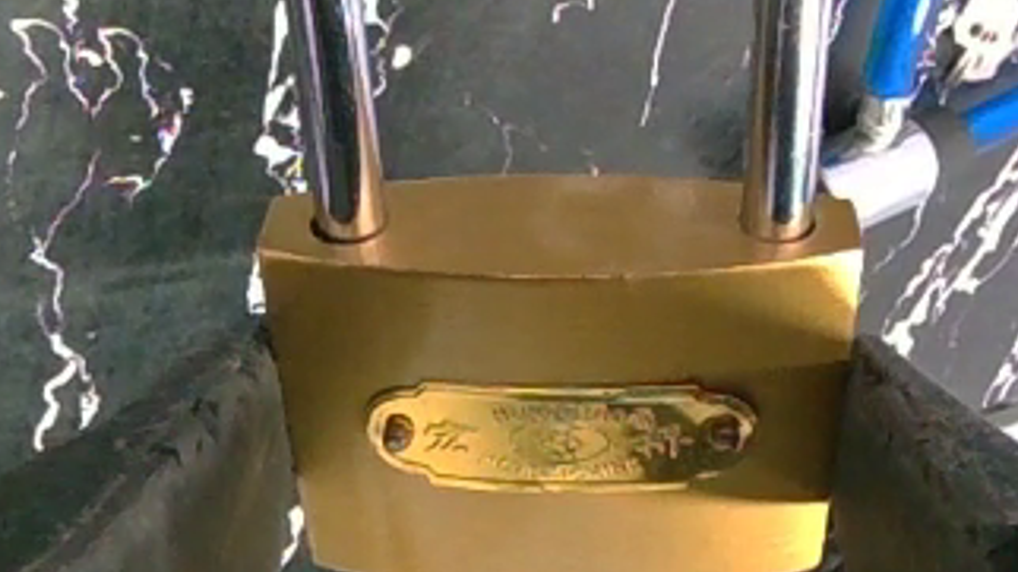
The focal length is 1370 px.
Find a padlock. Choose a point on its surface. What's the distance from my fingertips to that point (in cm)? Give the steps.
Where the fingertips would meet: pixel (560, 353), depth ~ 14.9 cm
Padlock: pixel (564, 336), depth ~ 12.6 cm
Forward = object depth - fingertip depth = 12.6 - 14.9 = -2.3 cm
Right of the fingertips ~ 0.1 cm
Down from the fingertips ~ -0.4 cm
Total distance = sqrt(forward**2 + right**2 + down**2) = sqrt((-2.3)**2 + 0.1**2 + (-0.4)**2) = 2.3 cm
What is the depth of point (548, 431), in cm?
13.1
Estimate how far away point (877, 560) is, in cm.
11.7
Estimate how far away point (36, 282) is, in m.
0.223
